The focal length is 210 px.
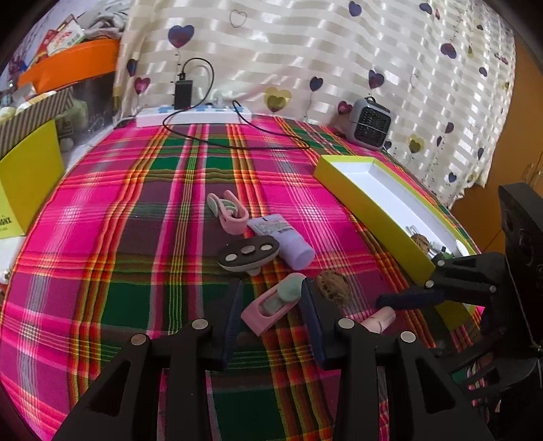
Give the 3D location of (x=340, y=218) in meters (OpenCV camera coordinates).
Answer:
(0.081, -0.015, 0.235)

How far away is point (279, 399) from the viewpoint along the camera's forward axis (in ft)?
0.315

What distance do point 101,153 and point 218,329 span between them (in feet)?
1.138

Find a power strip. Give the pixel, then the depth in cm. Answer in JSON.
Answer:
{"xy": [193, 117], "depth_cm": 36.5}

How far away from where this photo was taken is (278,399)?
0.096 metres

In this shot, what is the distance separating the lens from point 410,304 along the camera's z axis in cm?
13.4

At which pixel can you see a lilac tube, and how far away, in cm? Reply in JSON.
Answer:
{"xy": [288, 241], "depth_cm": 16.1}

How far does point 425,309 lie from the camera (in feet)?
0.529

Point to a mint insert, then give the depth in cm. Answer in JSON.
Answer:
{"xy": [271, 305], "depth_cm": 12.4}

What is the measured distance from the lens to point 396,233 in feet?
0.641

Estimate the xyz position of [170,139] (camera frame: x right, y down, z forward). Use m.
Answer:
(-0.171, -0.156, 0.303)

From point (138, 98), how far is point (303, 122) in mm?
457

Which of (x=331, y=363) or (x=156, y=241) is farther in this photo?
(x=156, y=241)

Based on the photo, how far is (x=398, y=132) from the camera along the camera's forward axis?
0.565m

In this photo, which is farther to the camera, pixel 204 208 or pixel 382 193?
pixel 382 193

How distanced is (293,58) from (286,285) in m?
0.525

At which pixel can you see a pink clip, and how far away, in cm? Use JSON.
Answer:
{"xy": [227, 211], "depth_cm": 17.9}

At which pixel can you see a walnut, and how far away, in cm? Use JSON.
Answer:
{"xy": [332, 284], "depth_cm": 13.7}

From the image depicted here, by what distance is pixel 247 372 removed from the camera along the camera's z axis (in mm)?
106

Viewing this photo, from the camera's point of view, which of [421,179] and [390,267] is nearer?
[390,267]

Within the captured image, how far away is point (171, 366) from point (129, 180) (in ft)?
0.762

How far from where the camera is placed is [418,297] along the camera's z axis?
0.129 m
